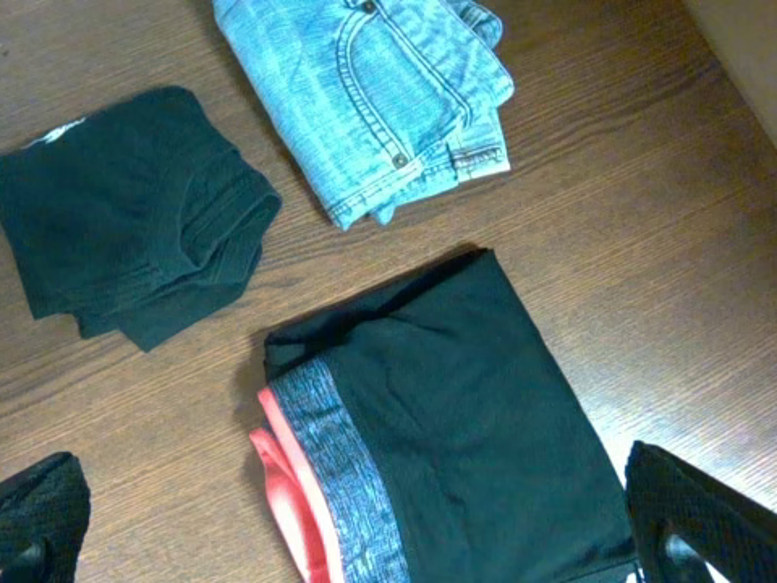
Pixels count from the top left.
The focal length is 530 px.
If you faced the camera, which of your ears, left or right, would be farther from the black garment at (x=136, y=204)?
left
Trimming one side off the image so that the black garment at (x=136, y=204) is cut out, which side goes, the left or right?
left
